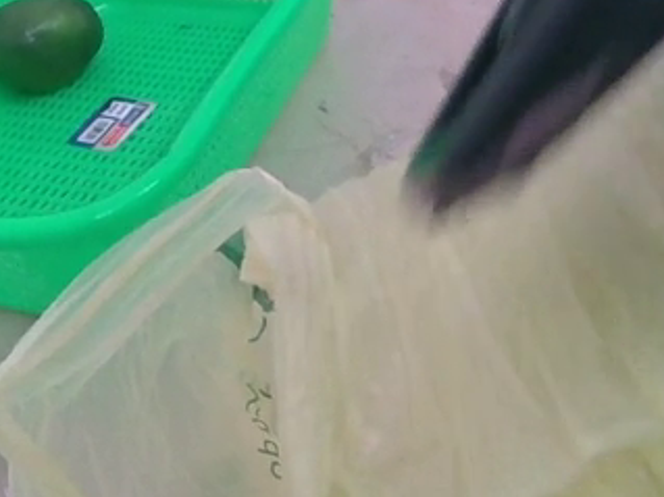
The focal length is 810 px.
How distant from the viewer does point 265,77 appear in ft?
1.500

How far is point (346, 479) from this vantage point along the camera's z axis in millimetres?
80

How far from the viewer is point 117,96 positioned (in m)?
0.549

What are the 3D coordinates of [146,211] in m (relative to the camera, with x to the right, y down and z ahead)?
(-0.075, -0.015, 0.333)

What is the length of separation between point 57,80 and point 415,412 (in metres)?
0.517

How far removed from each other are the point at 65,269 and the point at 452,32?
350mm

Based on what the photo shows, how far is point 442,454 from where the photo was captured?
0.079 m

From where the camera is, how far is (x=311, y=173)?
479 mm

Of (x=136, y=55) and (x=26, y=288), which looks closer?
(x=26, y=288)

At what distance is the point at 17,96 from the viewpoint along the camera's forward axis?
557mm

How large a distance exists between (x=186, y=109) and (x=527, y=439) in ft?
1.579

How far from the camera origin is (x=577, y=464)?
71 mm

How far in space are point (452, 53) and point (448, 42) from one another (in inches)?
0.56

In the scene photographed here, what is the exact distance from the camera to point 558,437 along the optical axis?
0.075m

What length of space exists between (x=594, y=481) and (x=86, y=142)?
0.484 metres

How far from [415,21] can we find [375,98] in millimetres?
105

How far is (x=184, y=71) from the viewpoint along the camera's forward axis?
0.566m

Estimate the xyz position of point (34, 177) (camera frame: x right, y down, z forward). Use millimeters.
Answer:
(-177, -42, 493)

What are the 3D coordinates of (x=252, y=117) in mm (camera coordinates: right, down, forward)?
(-43, -72, 454)
